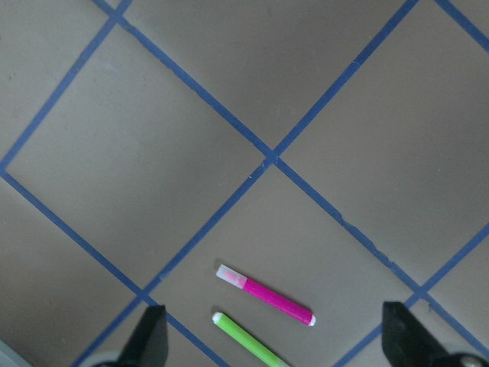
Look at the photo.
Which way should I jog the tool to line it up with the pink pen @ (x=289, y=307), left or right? Right.
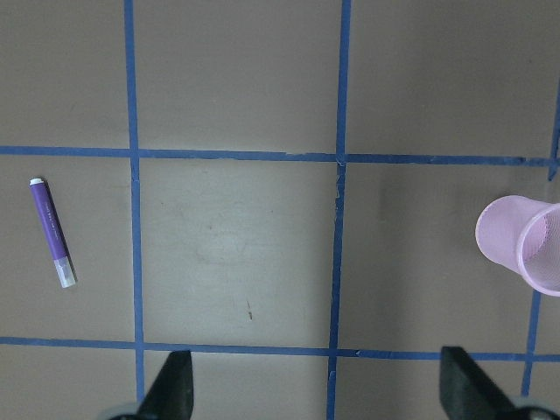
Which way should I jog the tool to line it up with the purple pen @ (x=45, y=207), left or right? Left.
